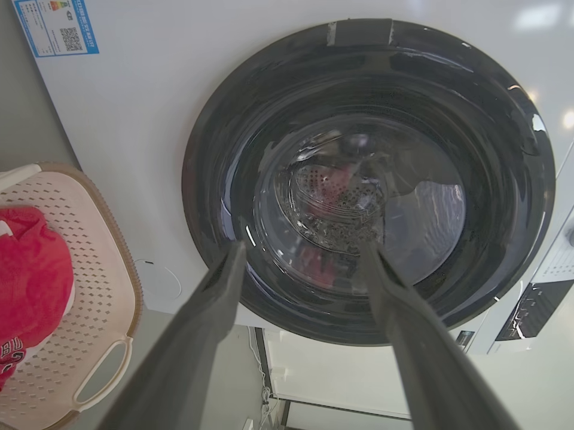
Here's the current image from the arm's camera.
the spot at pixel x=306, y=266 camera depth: 49 centimetres
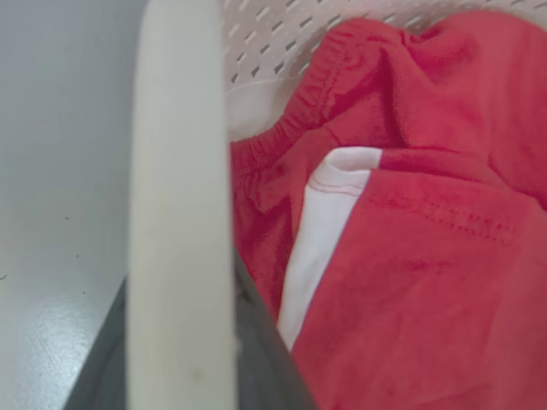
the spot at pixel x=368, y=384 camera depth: 16 centimetres
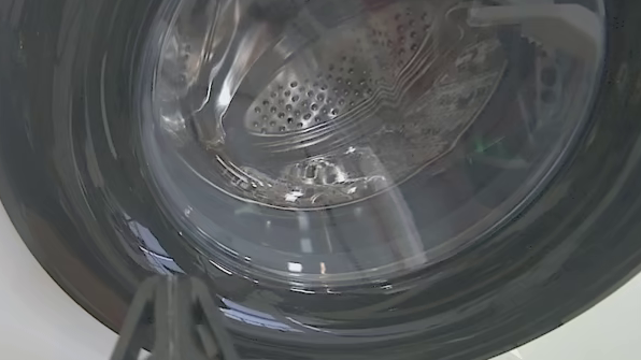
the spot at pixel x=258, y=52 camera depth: 35 centimetres
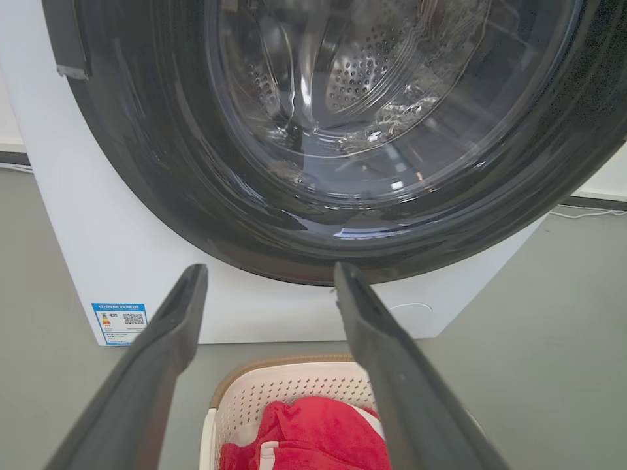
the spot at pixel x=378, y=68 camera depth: 29 centimetres
